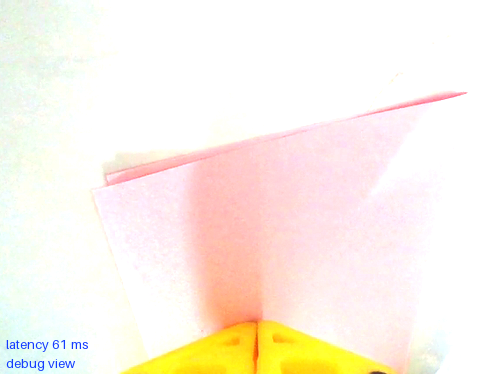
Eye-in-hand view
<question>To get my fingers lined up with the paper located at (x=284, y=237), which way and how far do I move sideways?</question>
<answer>0.7 cm right</answer>
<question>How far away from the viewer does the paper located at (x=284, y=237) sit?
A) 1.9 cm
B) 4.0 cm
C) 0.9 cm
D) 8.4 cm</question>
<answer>D) 8.4 cm</answer>
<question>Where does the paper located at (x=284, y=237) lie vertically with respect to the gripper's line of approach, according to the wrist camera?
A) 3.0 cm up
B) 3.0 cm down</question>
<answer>A) 3.0 cm up</answer>
